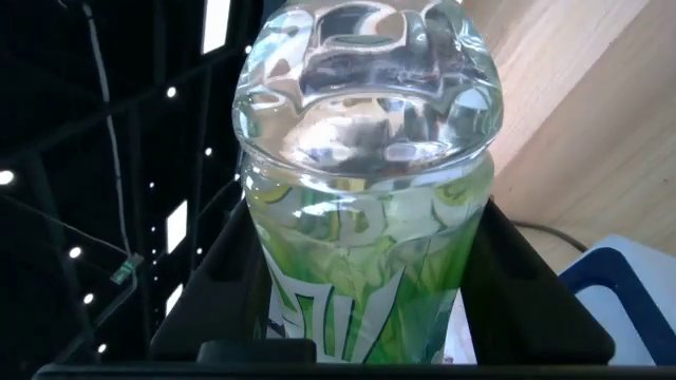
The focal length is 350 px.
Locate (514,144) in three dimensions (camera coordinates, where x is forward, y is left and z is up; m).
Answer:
(0.421, -0.216, 0.058)

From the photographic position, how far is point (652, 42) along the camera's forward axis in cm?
27.6

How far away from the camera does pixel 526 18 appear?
1.108ft

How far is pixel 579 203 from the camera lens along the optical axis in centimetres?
27.8

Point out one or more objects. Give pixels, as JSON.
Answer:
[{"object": "label", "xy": [359, 306]}]

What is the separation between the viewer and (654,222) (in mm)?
209

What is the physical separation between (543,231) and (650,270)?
0.639ft

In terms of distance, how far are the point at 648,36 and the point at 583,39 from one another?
0.183ft

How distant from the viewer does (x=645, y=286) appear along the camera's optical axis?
0.123 metres

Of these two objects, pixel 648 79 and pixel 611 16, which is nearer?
pixel 648 79

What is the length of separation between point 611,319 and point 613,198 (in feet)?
0.509

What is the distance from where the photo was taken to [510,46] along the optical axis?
35.7cm

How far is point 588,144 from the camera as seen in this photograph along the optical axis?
29.8 centimetres

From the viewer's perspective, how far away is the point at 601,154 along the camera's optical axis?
27.7cm

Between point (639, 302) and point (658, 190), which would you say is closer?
point (639, 302)

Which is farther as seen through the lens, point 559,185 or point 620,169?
point 559,185

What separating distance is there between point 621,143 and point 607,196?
0.147ft

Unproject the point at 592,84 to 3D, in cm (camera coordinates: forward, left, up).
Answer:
(33.0, -24.3, 10.2)
